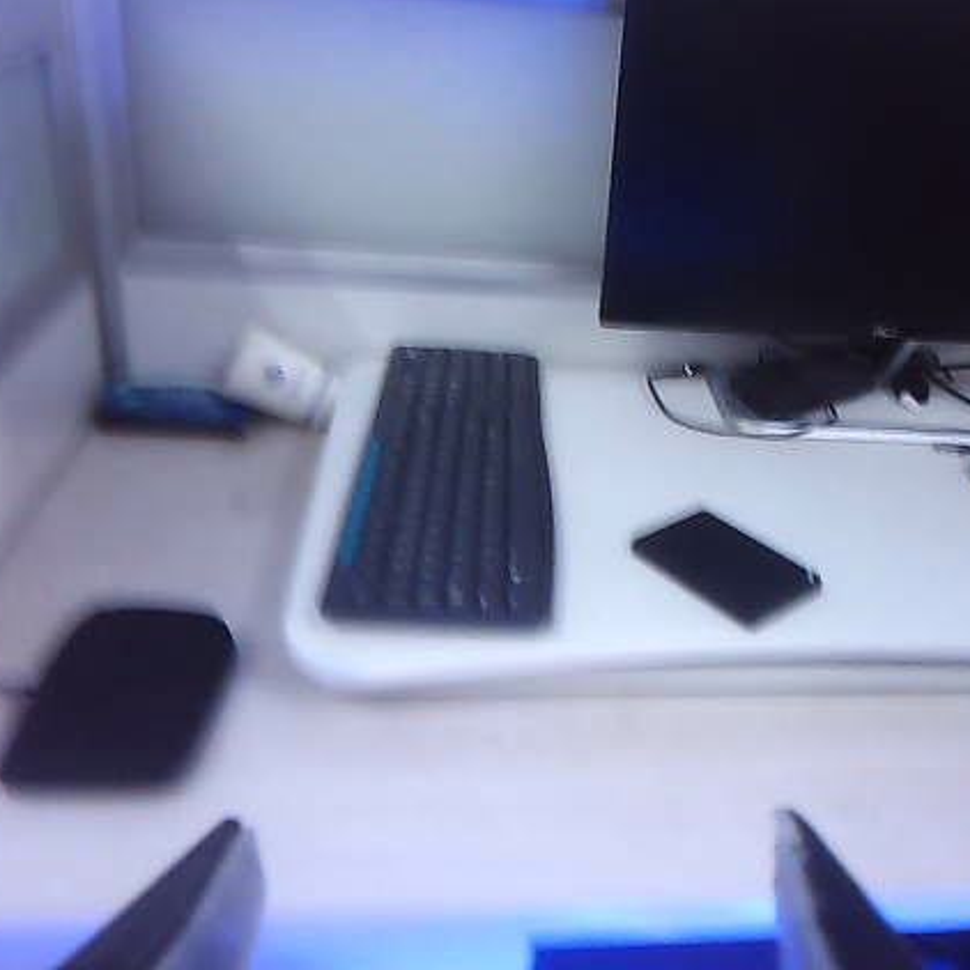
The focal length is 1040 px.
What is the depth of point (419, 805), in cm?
60.3
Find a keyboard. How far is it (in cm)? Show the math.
Position in the image: (444, 483)
Endpoints: (353, 484), (551, 493)
Span in the image = √((551 − 353)² + (493 − 484)²) = 198 px
True span ≈ 14.5 cm
Depth = focal length × true span / span in the image = 1040 × 14.5 / 198 = 76.2 cm
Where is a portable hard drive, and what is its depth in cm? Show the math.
Position in the image: (725, 568)
Endpoints: (658, 529), (791, 606)
Span in the image = √((791 − 658)² + (606 − 529)²) = 154 px
True span ≈ 11.6 cm
Depth = focal length × true span / span in the image = 1040 × 11.6 / 154 = 78.3 cm
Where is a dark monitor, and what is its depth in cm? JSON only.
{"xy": [922, 145], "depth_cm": 90.3}
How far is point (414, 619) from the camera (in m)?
0.64
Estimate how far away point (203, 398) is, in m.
0.97
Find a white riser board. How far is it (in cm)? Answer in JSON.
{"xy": [888, 637], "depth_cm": 70.2}
